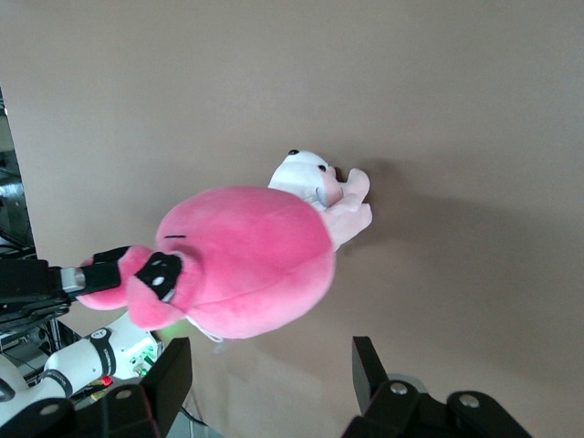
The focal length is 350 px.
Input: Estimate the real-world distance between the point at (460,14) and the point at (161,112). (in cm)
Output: 61.2 centimetres
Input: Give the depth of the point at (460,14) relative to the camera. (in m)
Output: 0.436 metres
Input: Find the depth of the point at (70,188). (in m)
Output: 1.107 metres
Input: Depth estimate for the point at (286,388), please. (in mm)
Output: 766 millimetres
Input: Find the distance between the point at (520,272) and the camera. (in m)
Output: 0.465 metres
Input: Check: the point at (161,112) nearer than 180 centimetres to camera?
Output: Yes
